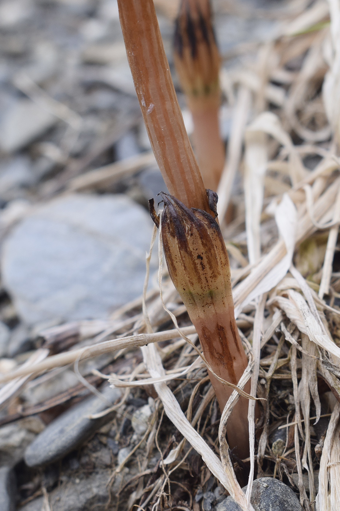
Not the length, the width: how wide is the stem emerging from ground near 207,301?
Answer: Approx. 6 millimeters.
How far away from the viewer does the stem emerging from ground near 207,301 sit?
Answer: Approx. 71 millimeters.
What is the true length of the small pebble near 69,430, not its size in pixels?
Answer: Approx. 20 millimeters.
